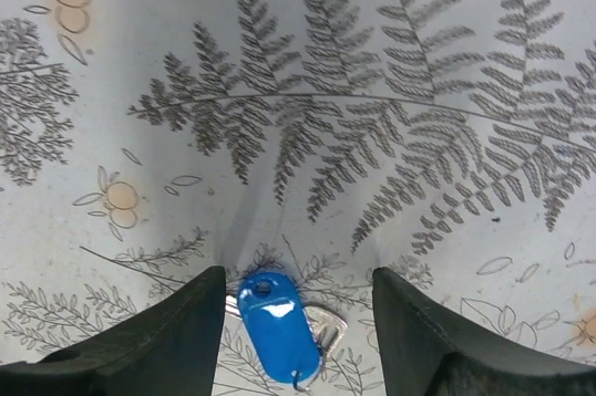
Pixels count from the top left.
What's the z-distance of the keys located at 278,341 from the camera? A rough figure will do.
About 15cm
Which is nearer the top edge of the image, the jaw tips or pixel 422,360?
The jaw tips
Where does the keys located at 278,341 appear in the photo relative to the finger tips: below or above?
Below
